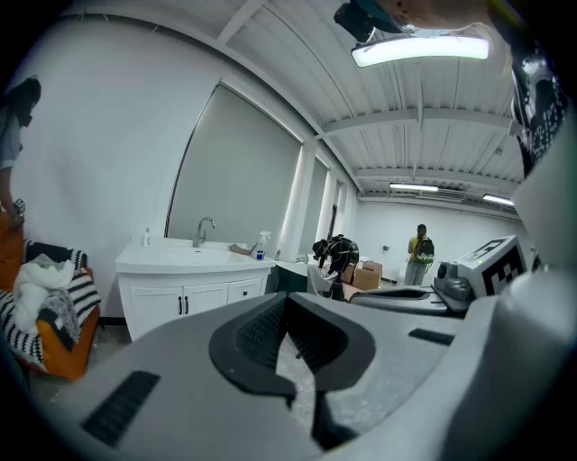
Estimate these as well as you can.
Q1. Work out which of the point at 293,171 and the point at 215,287 is closer to the camera.
A1. The point at 215,287, I think.

Q2. what is distance of the point at 225,180 to the camera
No need to be exact.
A2. It's 1.4m away.

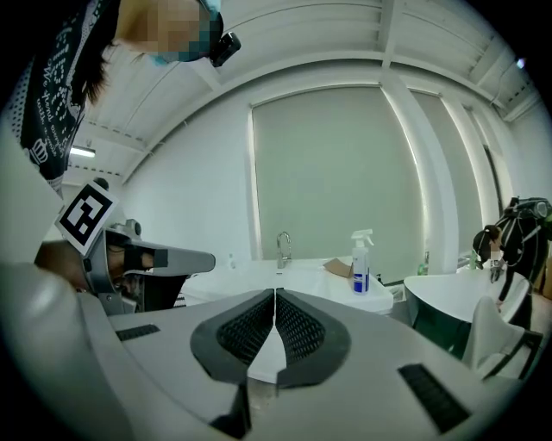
Q3. Work out which of the point at 173,118 and the point at 250,164 is closer to the camera.
A3. The point at 250,164, I think.

Q4. what is distance of the point at 185,232 to the camera
No need to be exact.
A4. It's 1.4m away.

